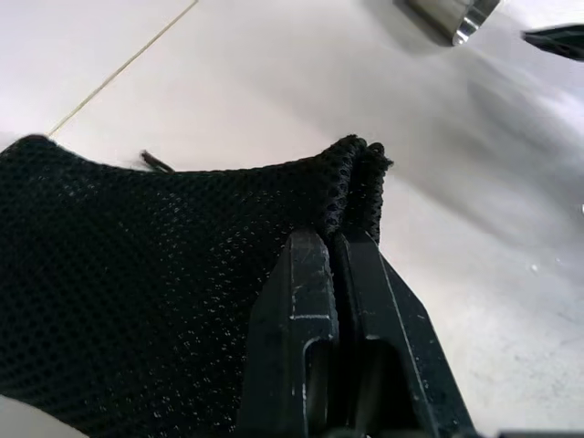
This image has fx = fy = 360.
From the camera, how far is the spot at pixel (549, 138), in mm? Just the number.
248
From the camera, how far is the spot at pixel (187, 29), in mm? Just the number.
228
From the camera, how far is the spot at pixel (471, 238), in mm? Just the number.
196
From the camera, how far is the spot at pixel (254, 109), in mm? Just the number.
208
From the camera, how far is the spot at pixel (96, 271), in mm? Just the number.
125
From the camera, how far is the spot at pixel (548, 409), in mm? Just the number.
162
